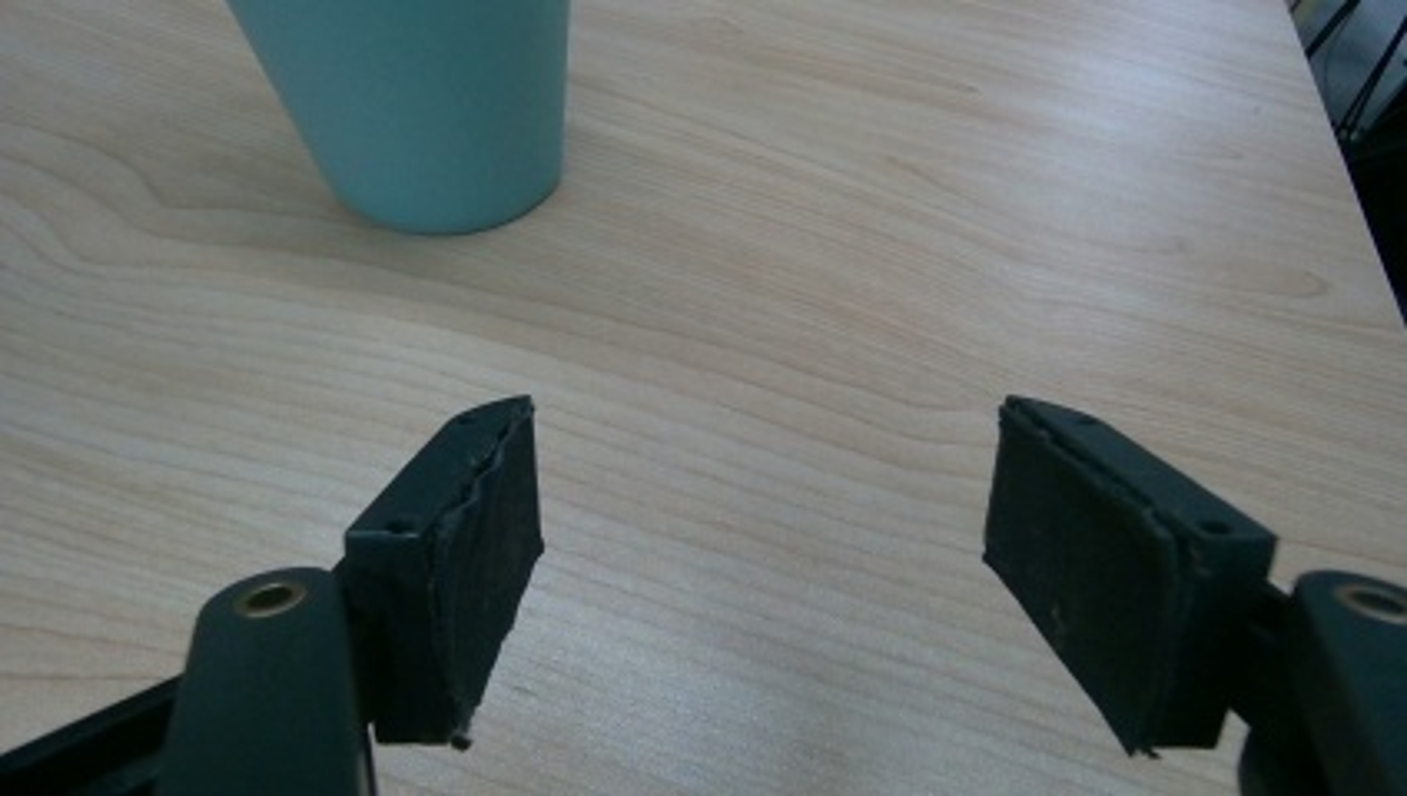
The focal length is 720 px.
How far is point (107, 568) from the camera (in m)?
0.14
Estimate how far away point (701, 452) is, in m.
0.17
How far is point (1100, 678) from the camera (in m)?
0.08
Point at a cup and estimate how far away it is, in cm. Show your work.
Pixel: (416, 81)
Endpoints: (290, 116), (562, 116)
Size in the image = 562 - 290 = 272 px
True size ≈ 6.6 cm
Depth = focal length × true size / size in the image = 720 × 6.6 / 272 = 17.5 cm
